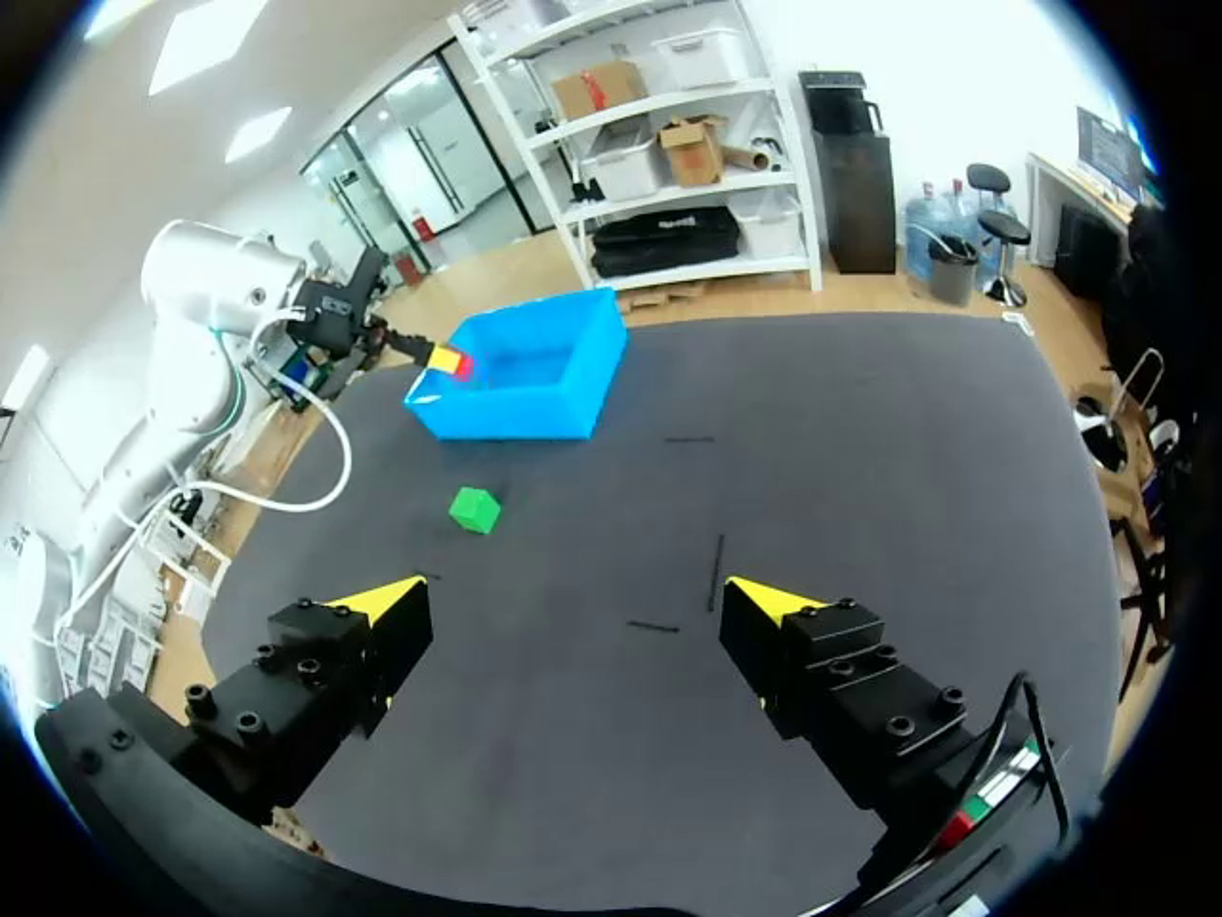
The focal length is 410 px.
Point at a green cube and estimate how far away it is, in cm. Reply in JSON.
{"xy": [478, 511], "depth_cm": 34.9}
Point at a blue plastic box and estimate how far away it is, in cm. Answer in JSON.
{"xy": [545, 354], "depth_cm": 52.0}
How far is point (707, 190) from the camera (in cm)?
131.2
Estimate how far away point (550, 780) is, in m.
0.20
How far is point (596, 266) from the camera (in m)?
1.87
